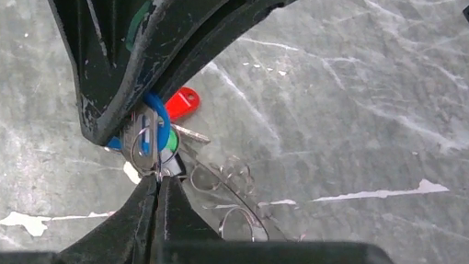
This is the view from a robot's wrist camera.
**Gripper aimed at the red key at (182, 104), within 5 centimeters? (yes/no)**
No

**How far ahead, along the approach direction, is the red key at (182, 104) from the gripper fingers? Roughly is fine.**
13 centimeters

